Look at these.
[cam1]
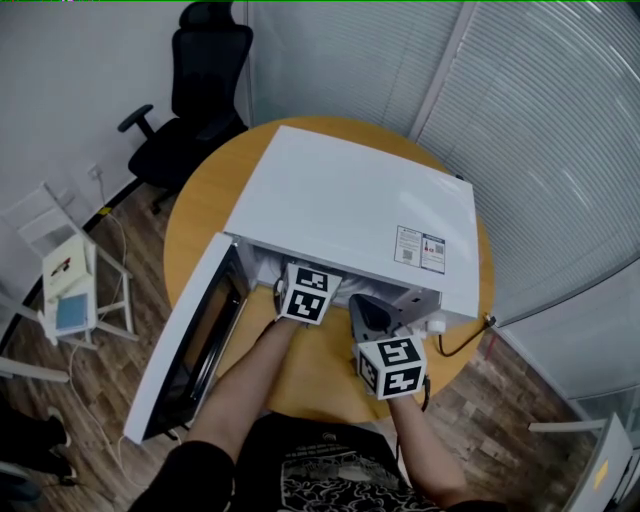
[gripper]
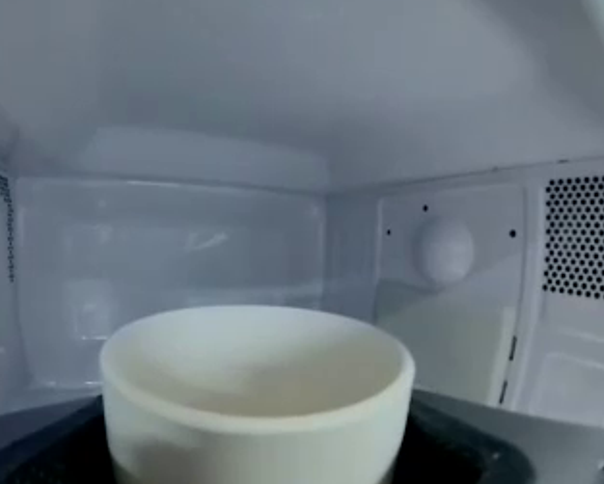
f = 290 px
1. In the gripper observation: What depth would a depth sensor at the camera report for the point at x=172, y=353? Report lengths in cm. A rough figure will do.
About 8 centimetres.
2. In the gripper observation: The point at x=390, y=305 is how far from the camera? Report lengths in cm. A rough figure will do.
About 23 centimetres.
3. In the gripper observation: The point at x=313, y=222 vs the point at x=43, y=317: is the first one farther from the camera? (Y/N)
Y.
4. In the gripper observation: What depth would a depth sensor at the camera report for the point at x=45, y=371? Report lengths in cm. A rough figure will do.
About 17 centimetres.
